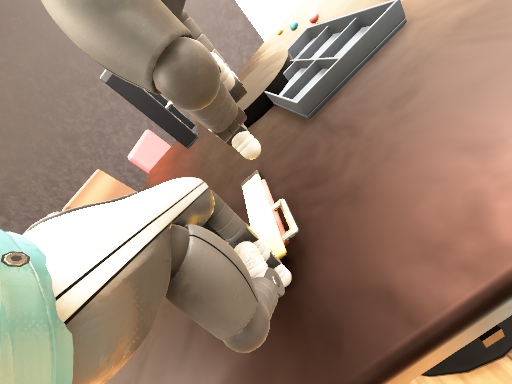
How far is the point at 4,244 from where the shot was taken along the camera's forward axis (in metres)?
0.04

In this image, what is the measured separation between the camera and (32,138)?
5.442 ft

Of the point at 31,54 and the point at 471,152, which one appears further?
the point at 31,54

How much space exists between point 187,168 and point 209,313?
0.49m

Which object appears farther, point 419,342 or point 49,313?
point 419,342

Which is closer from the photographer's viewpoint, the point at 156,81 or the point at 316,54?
the point at 156,81

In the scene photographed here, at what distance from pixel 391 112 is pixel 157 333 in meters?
0.32

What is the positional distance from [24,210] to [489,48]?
2.73 m

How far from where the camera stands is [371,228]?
0.14m

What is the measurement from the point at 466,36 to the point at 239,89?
0.20m

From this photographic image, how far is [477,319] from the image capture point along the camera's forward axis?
0.10 meters

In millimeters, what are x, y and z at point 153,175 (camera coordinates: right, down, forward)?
(-369, -59, 806)

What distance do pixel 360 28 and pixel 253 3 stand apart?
1819mm

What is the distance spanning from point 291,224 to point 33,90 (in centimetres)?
218.7

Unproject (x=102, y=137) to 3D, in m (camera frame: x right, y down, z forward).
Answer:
(-1.215, -0.431, 1.773)

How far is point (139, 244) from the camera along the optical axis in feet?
0.21

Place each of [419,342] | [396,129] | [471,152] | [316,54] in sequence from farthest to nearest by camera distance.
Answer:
[316,54], [396,129], [471,152], [419,342]

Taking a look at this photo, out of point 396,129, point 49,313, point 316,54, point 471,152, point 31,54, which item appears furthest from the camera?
point 31,54

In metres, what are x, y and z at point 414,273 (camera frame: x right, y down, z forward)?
(0.082, 0.042, 0.116)

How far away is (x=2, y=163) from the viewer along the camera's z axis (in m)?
1.68

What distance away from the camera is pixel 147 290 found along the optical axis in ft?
0.20

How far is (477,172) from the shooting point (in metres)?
0.12

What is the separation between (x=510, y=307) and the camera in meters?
0.10
